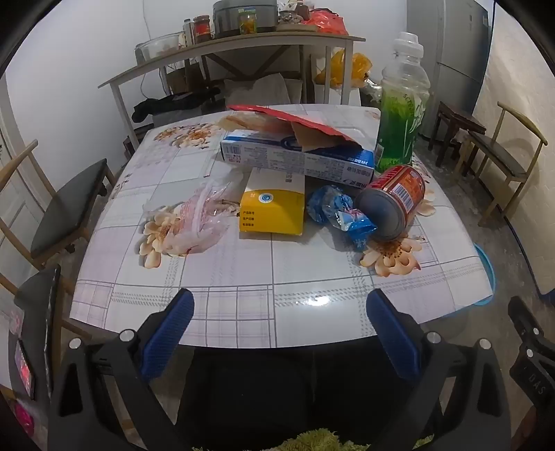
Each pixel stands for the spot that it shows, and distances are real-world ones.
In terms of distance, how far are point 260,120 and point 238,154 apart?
69 mm

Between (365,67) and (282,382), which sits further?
(365,67)

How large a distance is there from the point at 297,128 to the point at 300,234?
0.12 meters

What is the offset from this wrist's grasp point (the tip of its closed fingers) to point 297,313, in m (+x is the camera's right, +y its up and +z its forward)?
(0.018, -0.036, 0.052)

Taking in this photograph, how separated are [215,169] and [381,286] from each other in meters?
0.30

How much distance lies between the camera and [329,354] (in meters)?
0.18

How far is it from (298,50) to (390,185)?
5.345 feet

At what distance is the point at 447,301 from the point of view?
0.17 m

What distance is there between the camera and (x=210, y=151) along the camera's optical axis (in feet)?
1.25

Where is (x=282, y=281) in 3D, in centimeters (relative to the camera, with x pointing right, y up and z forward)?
(0.5, -4.6, 20.3)

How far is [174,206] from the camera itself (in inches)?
11.10

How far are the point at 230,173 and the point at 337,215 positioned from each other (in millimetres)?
187

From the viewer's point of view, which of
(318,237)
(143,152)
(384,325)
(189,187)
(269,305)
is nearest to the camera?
(384,325)

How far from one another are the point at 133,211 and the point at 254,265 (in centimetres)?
22.9

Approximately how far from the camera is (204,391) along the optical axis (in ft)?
0.55

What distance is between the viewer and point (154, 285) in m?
0.21

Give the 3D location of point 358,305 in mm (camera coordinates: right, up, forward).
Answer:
(75, -66, 182)

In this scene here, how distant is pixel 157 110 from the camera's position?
86.9 centimetres

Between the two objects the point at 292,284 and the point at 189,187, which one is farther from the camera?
the point at 189,187

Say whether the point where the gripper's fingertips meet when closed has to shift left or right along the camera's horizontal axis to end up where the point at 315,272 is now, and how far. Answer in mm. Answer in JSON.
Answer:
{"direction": "right", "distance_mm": 37}

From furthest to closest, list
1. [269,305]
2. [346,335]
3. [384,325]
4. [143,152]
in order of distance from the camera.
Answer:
1. [143,152]
2. [269,305]
3. [346,335]
4. [384,325]

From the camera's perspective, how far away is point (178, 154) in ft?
1.27

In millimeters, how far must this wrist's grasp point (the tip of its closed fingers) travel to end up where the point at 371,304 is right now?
58

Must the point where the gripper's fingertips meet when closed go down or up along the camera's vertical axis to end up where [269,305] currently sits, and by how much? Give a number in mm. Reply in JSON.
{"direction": "down", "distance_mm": 30}

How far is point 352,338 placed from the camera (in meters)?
0.16

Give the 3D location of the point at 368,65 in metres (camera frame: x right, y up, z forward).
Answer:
(0.745, 1.385, 1.226)
